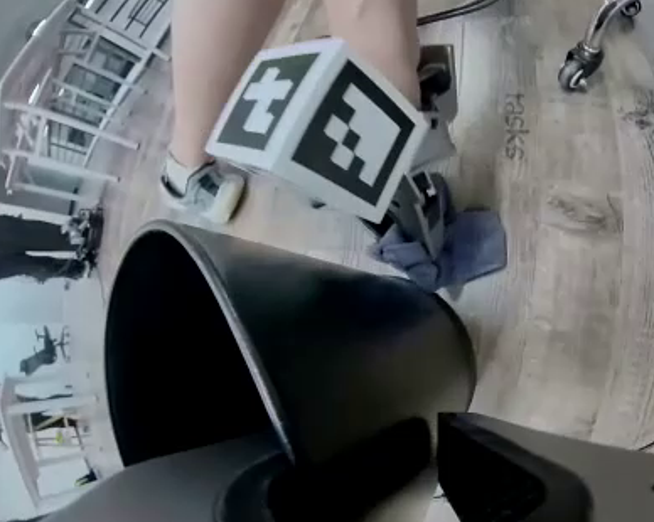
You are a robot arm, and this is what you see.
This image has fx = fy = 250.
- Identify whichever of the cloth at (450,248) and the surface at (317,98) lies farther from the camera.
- The cloth at (450,248)
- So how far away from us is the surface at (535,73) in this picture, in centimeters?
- Around 22.5 cm
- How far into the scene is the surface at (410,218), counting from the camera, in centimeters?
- Around 17.7 cm
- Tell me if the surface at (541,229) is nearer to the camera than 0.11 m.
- No
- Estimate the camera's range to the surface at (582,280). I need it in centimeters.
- Around 17.0 cm
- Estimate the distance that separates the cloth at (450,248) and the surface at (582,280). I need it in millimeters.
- Around 146 mm
